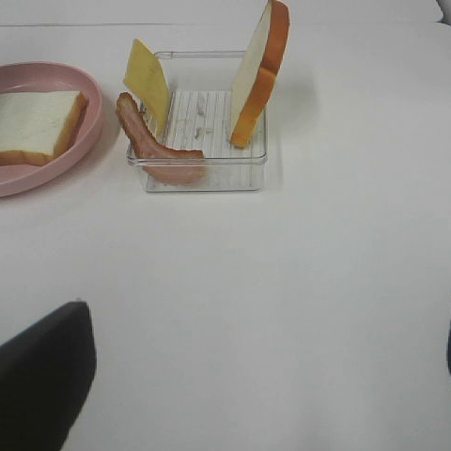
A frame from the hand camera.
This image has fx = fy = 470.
the bacon strip located at (146, 146) left/right of gripper = Left.
forward TCP travel left to the bacon strip located at (146, 146) = 34.7 cm.
gripper tip distance to the bread slice located at (260, 65) = 35.8 cm.
